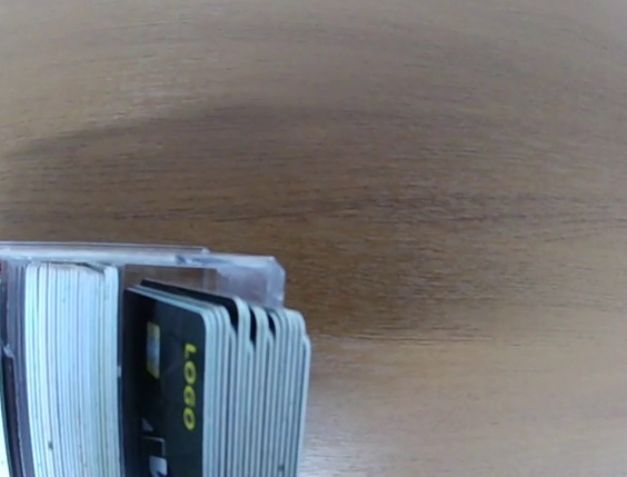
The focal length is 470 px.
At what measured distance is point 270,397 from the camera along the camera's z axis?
7.6 cm

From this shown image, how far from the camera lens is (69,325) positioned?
80 mm

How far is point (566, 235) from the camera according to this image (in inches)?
6.23

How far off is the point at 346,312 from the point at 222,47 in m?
0.100

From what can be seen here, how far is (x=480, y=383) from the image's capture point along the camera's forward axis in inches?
6.02

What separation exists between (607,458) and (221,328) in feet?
0.616

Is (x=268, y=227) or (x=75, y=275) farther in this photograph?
(x=268, y=227)

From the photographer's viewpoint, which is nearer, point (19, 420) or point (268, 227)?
point (19, 420)

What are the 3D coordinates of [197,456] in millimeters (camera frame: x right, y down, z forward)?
(-20, 37, 72)

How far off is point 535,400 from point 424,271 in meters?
0.069

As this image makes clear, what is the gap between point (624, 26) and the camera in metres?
0.167

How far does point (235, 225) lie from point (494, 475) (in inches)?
5.25

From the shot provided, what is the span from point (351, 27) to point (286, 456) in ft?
0.458

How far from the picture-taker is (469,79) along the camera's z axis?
158 mm

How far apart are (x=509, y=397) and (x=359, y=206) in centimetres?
8.9

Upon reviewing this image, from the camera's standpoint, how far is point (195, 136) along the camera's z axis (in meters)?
0.149

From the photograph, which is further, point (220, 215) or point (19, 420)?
point (220, 215)

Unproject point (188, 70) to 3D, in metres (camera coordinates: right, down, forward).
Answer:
(-0.042, -0.058, 0.149)

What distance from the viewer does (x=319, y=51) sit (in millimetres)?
153

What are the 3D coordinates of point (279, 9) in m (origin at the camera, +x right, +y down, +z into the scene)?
(-0.011, -0.083, 0.153)

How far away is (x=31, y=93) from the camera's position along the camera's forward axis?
144 millimetres
